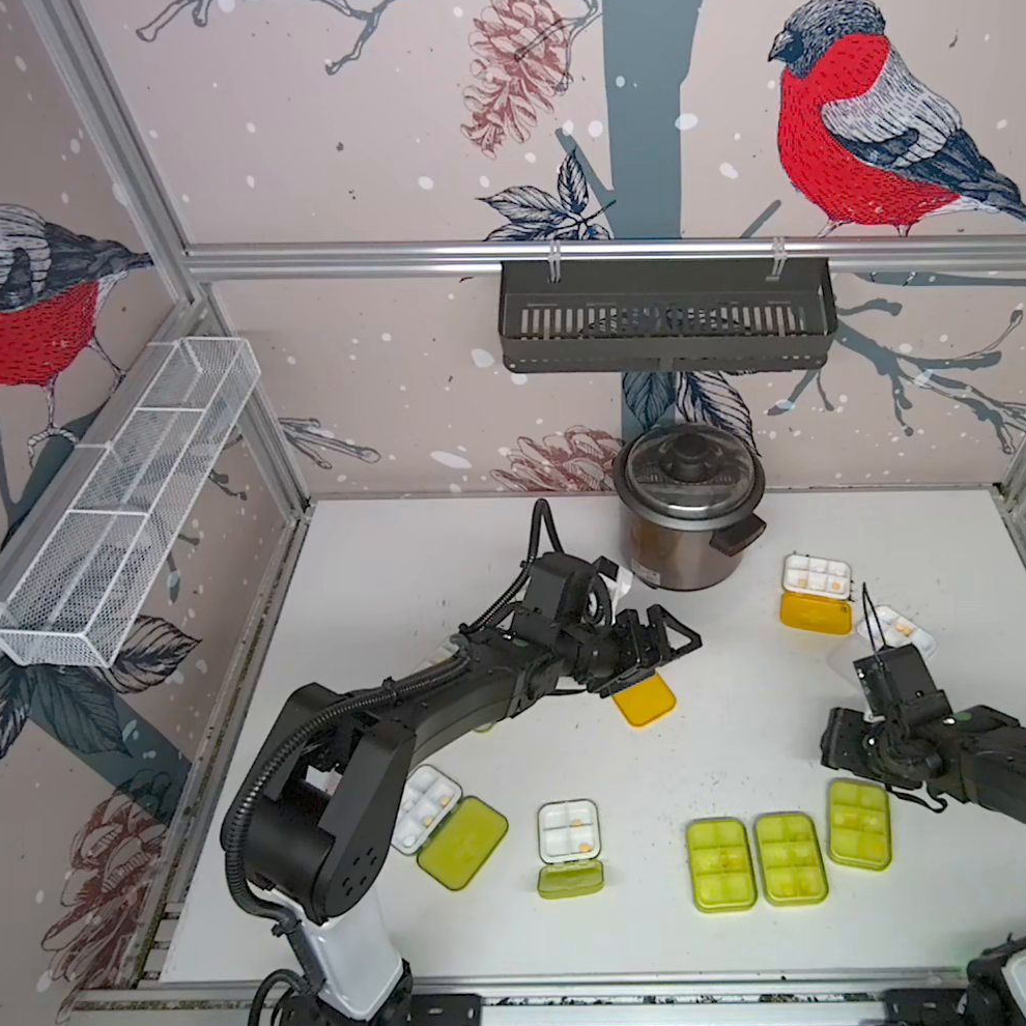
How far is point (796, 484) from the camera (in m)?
1.272
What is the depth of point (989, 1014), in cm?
65.6
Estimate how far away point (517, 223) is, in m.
0.952
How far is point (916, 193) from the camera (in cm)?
91.6
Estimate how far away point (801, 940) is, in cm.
82.1
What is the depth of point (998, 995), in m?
0.656
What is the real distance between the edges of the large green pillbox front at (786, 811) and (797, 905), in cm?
9.9
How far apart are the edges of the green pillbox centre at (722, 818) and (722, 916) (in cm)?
10.4
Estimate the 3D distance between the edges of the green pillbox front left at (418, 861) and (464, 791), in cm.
9.1
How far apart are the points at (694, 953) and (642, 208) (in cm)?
87.3
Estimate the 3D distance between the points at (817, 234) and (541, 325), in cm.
37.1
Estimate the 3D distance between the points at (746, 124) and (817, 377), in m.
0.375
